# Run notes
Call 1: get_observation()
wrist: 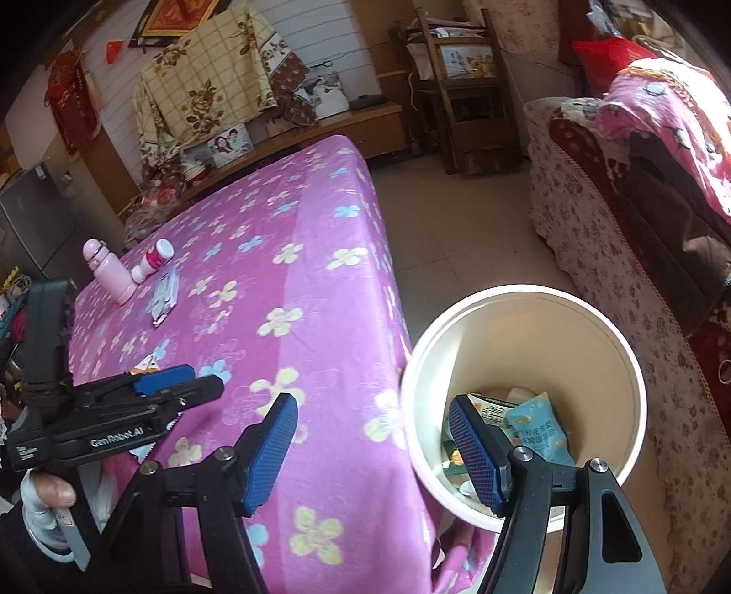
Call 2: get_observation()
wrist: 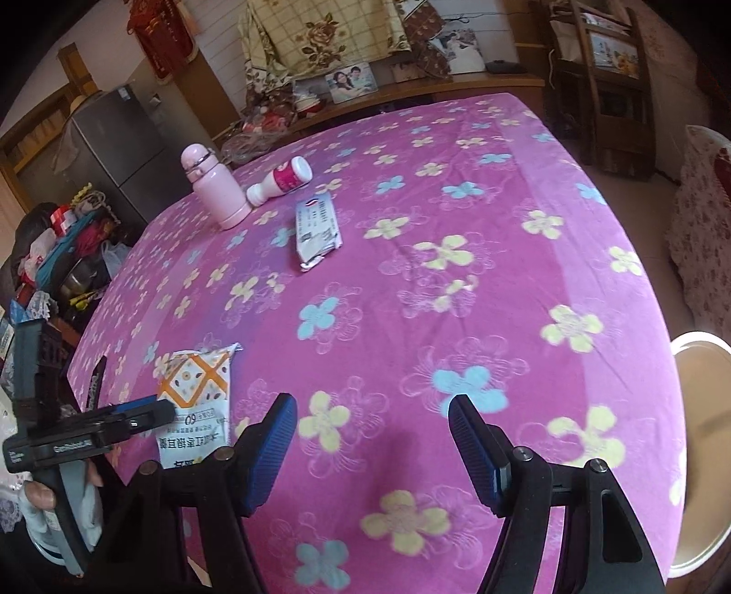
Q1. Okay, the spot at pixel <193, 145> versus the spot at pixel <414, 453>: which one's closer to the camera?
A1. The spot at pixel <414, 453>.

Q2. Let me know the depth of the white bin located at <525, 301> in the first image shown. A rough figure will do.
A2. 12 inches.

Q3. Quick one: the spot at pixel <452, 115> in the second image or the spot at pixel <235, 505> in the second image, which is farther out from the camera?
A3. The spot at pixel <452, 115> in the second image.

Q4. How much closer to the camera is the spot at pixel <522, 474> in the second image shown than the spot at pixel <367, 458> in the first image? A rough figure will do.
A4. 3 inches.

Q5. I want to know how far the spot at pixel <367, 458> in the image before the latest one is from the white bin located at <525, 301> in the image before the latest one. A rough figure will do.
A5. 10 inches.

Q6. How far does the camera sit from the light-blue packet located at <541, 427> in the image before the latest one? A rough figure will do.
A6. 13 inches.

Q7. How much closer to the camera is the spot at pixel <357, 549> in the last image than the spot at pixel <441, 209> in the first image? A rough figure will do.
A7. 37 inches.

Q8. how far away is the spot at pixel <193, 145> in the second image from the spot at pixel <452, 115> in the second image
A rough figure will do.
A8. 19 inches.

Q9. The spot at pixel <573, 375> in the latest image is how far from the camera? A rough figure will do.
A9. 5 inches.

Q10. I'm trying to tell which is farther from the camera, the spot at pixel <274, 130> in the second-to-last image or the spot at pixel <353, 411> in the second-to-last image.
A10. The spot at pixel <274, 130> in the second-to-last image.

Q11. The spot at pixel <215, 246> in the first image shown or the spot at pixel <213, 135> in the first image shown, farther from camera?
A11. The spot at pixel <213, 135> in the first image shown.

